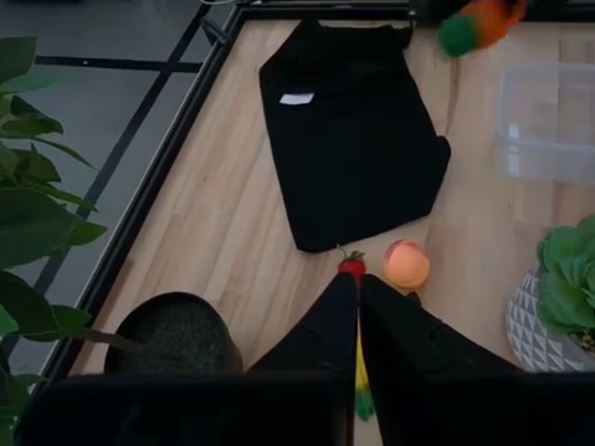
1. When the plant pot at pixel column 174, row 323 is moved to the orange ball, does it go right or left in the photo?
Right
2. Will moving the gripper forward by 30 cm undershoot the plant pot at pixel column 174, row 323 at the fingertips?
No
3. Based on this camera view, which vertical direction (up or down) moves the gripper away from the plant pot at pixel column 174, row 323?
Up
